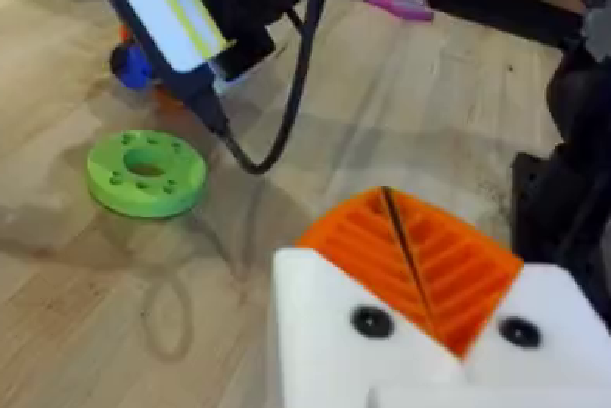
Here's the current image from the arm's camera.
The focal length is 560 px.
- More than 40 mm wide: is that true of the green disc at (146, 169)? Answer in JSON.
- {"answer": true}
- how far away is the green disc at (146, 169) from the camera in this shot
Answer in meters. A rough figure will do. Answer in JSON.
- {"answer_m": 0.44}
